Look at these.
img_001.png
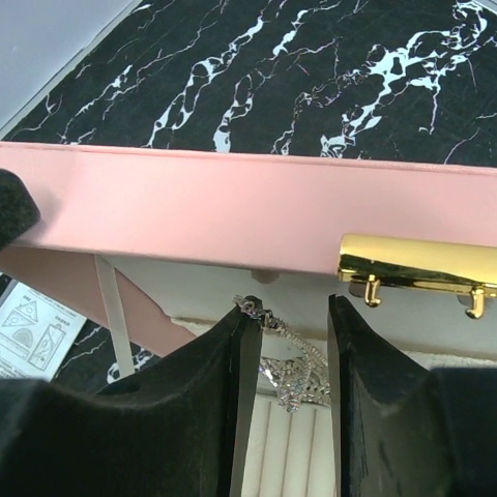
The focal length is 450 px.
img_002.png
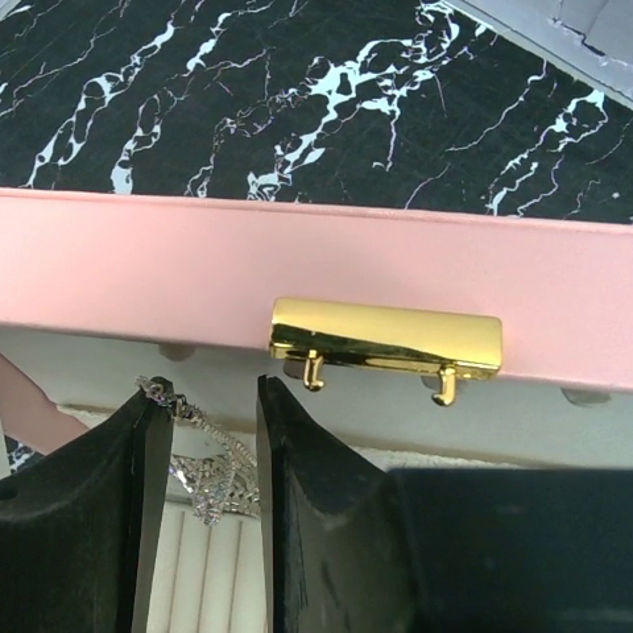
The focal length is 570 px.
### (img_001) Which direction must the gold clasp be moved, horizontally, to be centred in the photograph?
left

